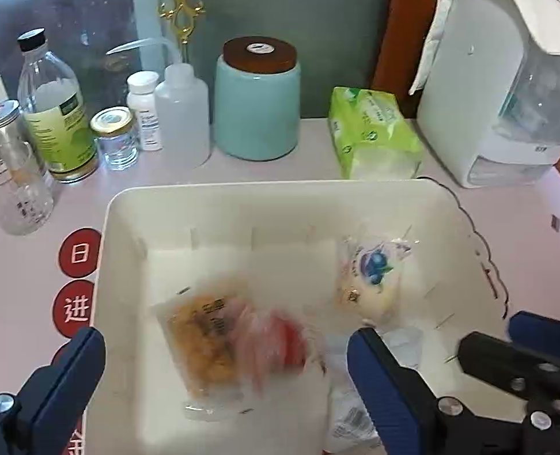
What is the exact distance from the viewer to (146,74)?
0.385 m

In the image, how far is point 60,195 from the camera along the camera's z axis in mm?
380

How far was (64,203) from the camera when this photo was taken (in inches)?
14.73

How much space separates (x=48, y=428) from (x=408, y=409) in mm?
86

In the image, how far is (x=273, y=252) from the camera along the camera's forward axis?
0.362m

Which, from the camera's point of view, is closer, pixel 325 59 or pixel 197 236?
pixel 197 236

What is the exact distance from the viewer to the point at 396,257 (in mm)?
326

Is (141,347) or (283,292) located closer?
(141,347)

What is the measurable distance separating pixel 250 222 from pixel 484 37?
36.3 centimetres

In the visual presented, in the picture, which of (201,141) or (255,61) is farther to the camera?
(201,141)

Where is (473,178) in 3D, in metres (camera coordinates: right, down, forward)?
(0.286, -0.071, 0.460)

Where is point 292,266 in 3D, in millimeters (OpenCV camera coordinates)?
(13, 39, 356)

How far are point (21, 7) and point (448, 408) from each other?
52.2 centimetres

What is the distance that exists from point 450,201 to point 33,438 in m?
0.353

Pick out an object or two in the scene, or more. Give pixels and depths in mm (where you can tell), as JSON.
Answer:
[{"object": "orange snack pack", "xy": [207, 338], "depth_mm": 255}, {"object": "glass", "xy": [14, 194]}, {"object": "teal canister", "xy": [256, 102], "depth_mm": 382}, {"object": "white bag", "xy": [351, 416], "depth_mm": 263}, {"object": "white appliance", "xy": [507, 84], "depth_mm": 328}, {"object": "green tissue pack", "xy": [374, 136], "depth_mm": 407}]

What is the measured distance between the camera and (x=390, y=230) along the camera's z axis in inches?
14.89

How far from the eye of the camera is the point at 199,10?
1.252 feet

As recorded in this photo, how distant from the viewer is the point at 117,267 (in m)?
0.266
